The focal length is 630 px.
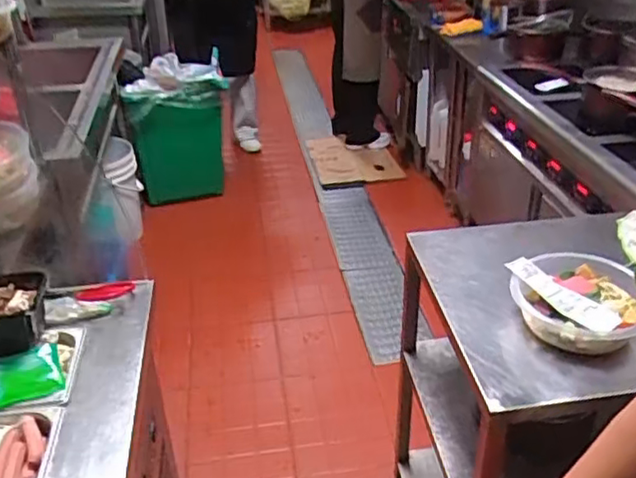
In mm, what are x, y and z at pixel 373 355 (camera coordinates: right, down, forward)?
(202, 419, 2274)

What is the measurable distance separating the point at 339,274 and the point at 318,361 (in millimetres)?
591

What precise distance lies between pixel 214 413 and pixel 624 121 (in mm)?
1461

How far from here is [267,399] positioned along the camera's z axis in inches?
79.92

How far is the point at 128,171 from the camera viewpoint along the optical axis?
8.649 feet

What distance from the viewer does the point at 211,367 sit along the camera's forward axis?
2126 millimetres

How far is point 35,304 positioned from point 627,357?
930 mm

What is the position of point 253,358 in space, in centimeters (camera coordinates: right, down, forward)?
(-22.4, 41.5, 220.9)

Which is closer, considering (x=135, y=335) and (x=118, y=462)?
(x=118, y=462)

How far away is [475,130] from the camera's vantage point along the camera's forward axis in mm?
2622

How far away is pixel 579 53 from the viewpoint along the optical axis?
7.947 ft

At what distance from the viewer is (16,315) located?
3.224ft

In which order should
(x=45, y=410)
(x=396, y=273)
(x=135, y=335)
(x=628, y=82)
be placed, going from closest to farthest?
(x=45, y=410), (x=135, y=335), (x=628, y=82), (x=396, y=273)

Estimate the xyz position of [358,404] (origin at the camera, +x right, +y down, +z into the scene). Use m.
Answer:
(0.133, 0.540, 2.069)

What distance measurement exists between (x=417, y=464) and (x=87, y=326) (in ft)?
3.214

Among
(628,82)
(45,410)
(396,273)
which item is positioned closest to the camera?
(45,410)

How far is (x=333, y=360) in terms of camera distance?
2.211m

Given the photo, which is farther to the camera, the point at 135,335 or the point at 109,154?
the point at 109,154

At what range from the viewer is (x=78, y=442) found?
880mm

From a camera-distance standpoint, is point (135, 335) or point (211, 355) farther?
point (211, 355)

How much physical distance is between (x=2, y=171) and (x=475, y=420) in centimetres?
114.3

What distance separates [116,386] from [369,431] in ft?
3.808

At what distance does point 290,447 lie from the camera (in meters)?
1.855
